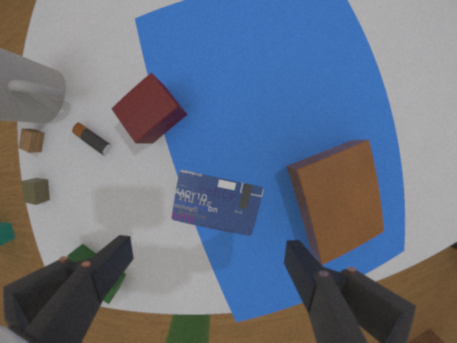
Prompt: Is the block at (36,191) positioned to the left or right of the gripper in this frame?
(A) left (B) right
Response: (A) left

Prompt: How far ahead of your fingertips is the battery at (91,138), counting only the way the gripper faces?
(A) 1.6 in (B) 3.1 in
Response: (B) 3.1 in

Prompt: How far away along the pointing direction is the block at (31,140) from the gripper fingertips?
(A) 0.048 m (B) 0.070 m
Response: (B) 0.070 m

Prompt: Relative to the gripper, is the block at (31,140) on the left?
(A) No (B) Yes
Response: (B) Yes

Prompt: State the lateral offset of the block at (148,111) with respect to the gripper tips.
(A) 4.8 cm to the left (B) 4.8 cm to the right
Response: (A) 4.8 cm to the left

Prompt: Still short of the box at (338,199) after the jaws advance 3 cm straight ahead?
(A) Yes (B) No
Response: (A) Yes

